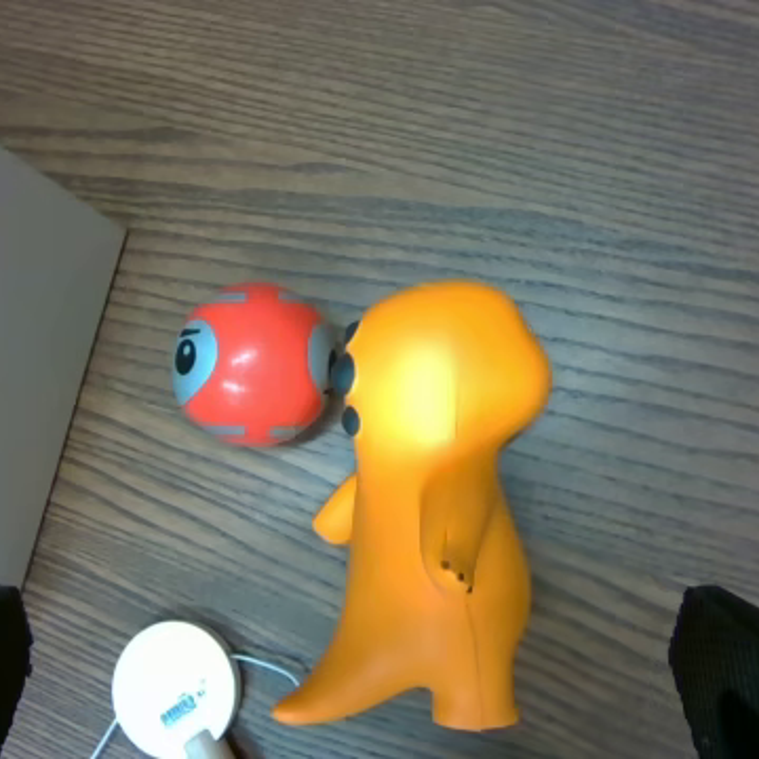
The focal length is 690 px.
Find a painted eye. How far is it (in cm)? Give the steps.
Pixel: (199, 346)
Edge pixels: (191, 398), (198, 320)
Size in pixels = √((198 − 191)² + (398 − 320)²) = 78 px
True size ≈ 2.6 cm
Distance = focal length × true size ÷ size in pixels = 690 × 2.6 ÷ 78 = 23.0 cm
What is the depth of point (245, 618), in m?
0.270
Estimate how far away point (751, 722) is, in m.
0.080
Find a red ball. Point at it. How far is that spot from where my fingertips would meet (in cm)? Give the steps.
Where the fingertips would meet: at (338, 627), depth ≈ 9.5 cm
Red ball: at (254, 340), depth ≈ 22.6 cm
Forward = object depth − fingertip depth = 22.6 − 9.5 = 13.1 cm
Right of the fingertips ≈ -2.8 cm
Down from the fingertips ≈ -4.7 cm
Distance = √(forward² + right² + down²) = √(13.1² + (-2.8)² + (-4.7)²) = 14.2 cm
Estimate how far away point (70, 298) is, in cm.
26.4
